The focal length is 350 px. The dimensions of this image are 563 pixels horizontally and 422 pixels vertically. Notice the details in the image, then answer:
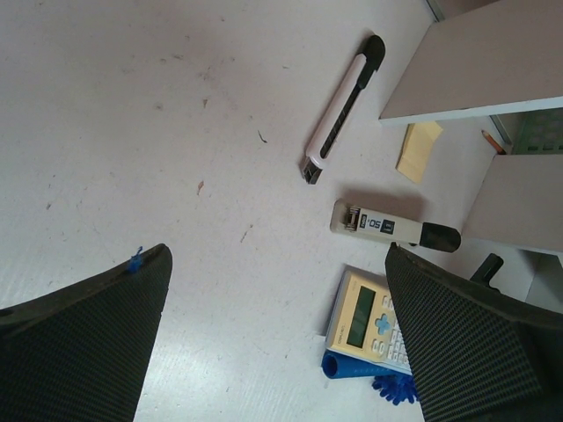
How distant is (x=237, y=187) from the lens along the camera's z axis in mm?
280

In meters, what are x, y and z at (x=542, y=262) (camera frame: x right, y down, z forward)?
(0.528, 0.105, 0.693)

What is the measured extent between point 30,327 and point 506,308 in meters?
0.101

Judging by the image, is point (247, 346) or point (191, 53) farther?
point (247, 346)

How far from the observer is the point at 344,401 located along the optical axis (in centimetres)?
38.8

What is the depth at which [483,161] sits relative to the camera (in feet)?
1.704

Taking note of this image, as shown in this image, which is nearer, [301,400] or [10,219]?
[10,219]

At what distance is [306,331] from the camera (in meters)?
0.342

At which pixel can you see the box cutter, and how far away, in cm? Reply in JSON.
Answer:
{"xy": [343, 110], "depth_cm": 32.3}

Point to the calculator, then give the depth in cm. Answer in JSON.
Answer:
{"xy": [365, 316], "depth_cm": 35.6}

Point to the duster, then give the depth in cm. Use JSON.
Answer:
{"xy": [352, 367], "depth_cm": 35.4}

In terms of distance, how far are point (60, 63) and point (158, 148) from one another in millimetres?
73

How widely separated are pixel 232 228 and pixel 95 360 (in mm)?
194

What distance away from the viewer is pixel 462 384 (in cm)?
8.7

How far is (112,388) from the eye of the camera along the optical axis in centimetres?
9.8

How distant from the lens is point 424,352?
0.354 feet

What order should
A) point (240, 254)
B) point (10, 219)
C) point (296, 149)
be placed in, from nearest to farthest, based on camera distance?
point (10, 219) < point (240, 254) < point (296, 149)

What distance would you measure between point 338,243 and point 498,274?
0.404m

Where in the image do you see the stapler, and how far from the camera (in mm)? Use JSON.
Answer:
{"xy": [391, 227], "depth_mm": 336}

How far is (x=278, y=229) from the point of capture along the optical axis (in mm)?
308

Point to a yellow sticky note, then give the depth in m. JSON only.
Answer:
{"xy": [418, 151], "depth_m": 0.408}

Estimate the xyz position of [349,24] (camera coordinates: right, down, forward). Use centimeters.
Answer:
(6.6, -18.0, 33.1)
